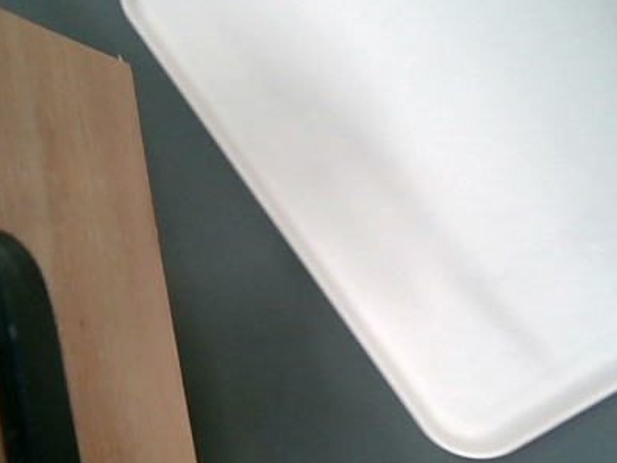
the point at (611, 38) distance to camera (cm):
31.3
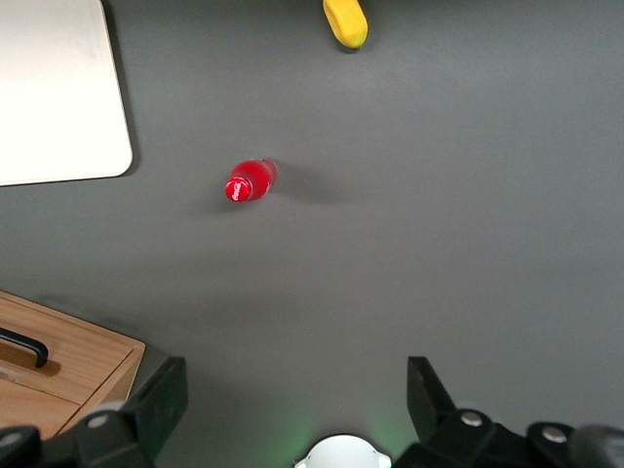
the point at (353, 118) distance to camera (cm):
58.4
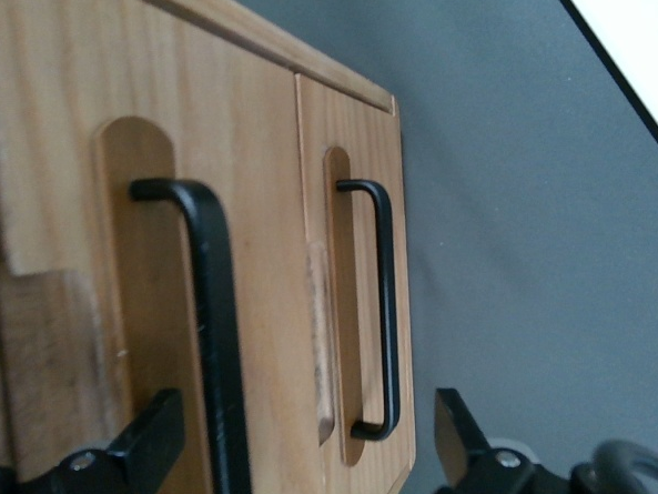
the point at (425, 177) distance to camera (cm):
37.3
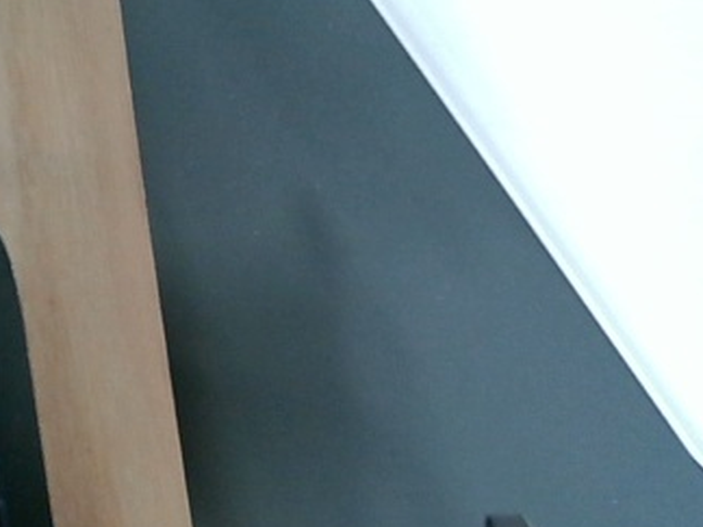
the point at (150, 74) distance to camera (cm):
43.1
